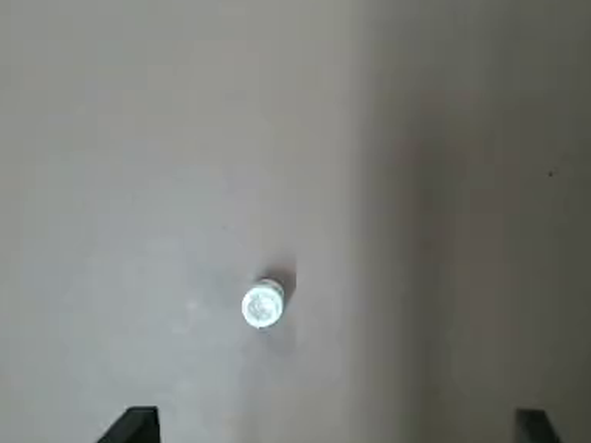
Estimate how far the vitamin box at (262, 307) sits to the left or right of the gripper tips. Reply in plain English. The side-to-side move that centers the gripper on the vitamin box at (262, 307) is 8.9 cm to the left.
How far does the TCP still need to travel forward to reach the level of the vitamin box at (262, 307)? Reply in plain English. Moving straight along its axis, the tool tip reaches the level of the vitamin box at (262, 307) after 33.5 cm.
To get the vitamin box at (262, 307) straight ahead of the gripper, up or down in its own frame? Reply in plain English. To aim directly at the vitamin box at (262, 307), the end effector must shift, in its own frame, down.
